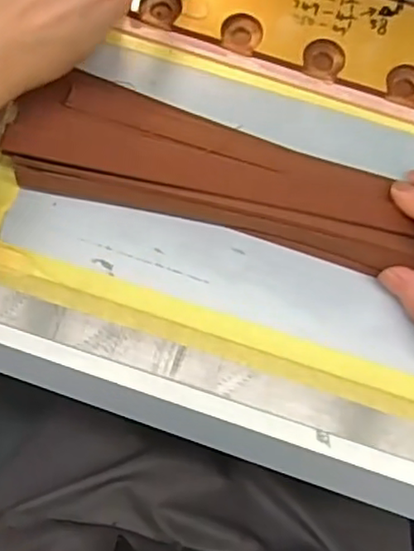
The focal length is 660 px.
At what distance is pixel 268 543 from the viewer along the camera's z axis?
1.883ft

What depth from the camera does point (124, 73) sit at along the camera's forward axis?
39.8 cm

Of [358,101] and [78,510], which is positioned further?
[78,510]

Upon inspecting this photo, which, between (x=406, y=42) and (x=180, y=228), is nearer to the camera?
(x=180, y=228)

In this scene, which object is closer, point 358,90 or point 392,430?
point 392,430

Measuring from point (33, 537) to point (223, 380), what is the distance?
0.265 m

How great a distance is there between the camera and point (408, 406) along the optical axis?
0.348 meters

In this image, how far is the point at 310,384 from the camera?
1.129 ft

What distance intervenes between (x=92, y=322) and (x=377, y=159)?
7.26 inches

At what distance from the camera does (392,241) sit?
14.03 inches

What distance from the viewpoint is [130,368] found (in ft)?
1.116

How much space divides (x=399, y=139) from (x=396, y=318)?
0.347 feet

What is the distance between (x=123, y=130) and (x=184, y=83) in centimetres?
5.5

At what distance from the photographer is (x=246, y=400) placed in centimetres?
33.9

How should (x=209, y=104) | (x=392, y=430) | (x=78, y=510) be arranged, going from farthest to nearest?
(x=78, y=510) → (x=209, y=104) → (x=392, y=430)

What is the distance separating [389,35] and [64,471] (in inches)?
17.55

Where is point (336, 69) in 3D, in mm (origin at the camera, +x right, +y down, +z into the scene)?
(74, -118, 403)

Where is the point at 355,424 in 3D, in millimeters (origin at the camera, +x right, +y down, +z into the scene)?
(77, 77, 342)

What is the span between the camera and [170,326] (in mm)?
348

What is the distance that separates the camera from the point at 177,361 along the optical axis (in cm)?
34.3

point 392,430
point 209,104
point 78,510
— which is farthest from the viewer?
point 78,510

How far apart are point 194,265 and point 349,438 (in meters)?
0.121

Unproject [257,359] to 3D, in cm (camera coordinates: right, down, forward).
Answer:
(2.6, 4.4, 34.5)
